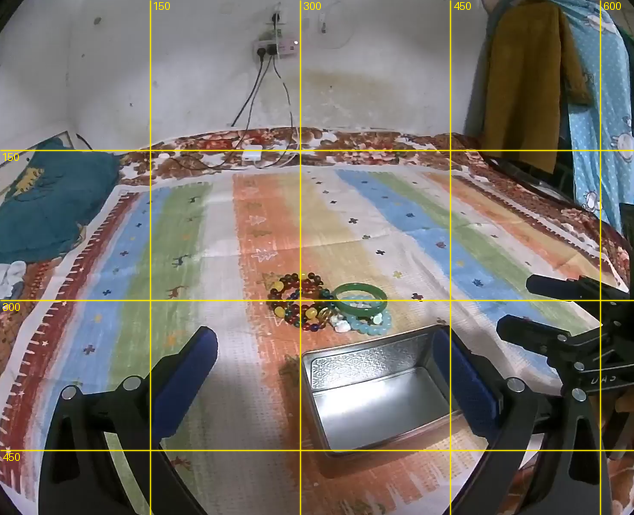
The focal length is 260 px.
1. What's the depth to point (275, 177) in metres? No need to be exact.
~0.72 metres.
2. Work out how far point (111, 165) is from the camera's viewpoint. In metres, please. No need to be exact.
~0.67 metres.
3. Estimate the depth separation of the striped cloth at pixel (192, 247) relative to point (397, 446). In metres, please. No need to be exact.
~0.29 metres.
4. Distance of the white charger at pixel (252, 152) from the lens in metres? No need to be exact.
~0.89 metres.
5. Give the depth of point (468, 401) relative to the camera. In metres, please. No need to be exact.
~0.07 metres.
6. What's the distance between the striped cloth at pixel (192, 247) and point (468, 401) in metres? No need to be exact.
~0.45 metres.
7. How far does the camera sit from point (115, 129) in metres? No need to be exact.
~0.78 metres.
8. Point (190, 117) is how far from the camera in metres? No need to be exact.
~0.88 metres.
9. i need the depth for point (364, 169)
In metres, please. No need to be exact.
~0.86 metres.
